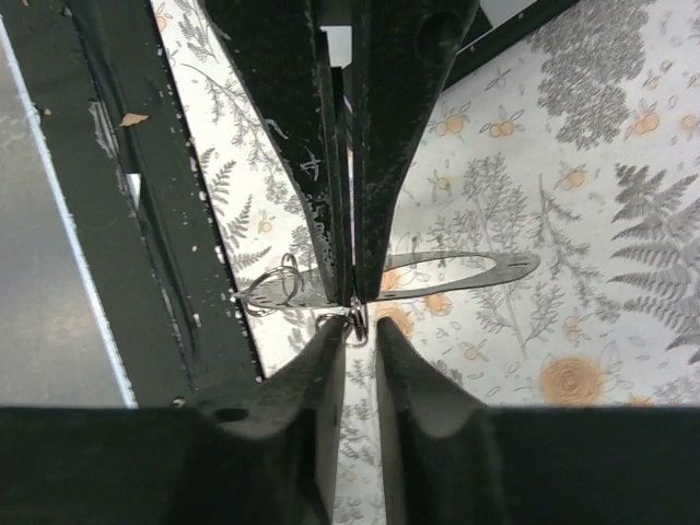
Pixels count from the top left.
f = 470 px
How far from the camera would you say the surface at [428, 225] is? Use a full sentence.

The surface at [428, 225] has a depth from the camera of 35.4 centimetres.

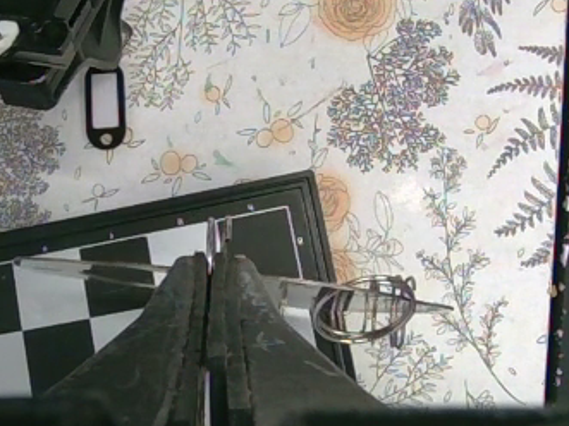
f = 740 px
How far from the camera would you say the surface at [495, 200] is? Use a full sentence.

The surface at [495, 200] has a depth from the camera of 37.9 centimetres.

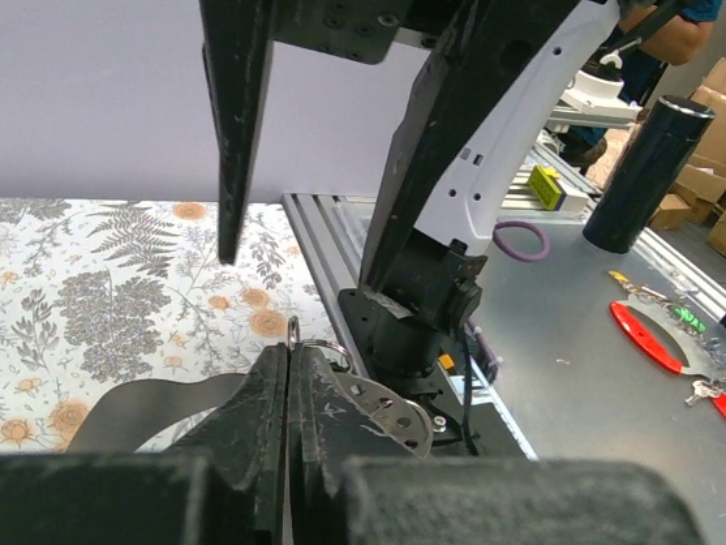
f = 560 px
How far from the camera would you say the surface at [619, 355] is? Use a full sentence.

The surface at [619, 355] has a depth from the camera of 64.5 centimetres.

